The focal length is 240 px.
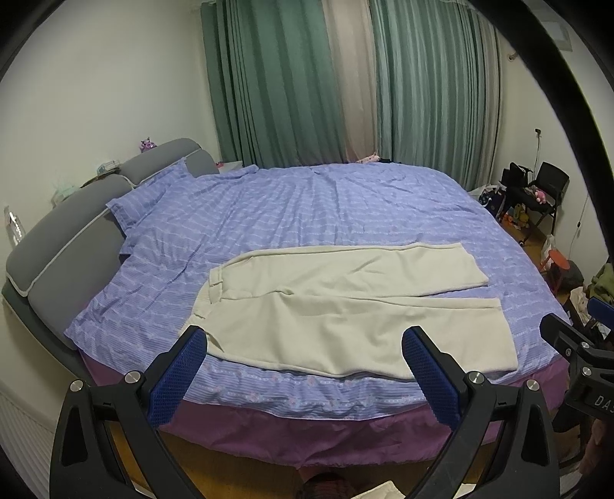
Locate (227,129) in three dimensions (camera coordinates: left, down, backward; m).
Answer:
(0.841, -1.472, -2.257)

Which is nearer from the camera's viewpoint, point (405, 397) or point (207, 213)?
point (405, 397)

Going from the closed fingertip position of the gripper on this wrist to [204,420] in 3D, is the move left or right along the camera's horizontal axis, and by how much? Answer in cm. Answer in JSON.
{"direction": "left", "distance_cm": 25.3}

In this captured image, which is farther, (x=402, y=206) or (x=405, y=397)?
(x=402, y=206)

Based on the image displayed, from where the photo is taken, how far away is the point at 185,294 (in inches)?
28.40

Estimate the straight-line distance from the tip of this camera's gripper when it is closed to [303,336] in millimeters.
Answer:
444

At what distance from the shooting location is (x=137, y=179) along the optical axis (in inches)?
43.26

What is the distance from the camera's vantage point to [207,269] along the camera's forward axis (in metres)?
0.802

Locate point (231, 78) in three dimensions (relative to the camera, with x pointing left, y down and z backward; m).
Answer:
(0.753, -1.927, -1.861)

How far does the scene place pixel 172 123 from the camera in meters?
1.644

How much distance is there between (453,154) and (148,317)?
2.965m

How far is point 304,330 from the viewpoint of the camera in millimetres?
563

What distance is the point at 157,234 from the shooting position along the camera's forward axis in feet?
2.824

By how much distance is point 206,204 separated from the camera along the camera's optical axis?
3.572 ft

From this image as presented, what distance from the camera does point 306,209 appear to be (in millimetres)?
1061

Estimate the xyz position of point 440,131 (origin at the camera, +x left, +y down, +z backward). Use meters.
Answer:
(-1.484, -1.390, -1.944)

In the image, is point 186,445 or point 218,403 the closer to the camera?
point 218,403

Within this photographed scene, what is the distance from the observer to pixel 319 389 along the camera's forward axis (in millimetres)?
454

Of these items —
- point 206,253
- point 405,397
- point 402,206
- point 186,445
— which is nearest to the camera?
point 405,397

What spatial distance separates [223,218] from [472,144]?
2680 millimetres

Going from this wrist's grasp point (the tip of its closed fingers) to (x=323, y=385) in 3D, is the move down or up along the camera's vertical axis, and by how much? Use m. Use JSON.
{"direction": "down", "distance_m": 0.235}

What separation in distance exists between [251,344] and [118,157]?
5.162 feet

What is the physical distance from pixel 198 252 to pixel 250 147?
6.336ft

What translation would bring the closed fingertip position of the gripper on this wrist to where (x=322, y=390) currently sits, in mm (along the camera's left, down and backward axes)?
(-43, 244, -322)

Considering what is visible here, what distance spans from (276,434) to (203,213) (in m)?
0.949

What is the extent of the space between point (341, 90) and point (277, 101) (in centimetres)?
67.1

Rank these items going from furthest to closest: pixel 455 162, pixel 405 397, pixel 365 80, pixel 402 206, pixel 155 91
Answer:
pixel 455 162, pixel 365 80, pixel 155 91, pixel 402 206, pixel 405 397
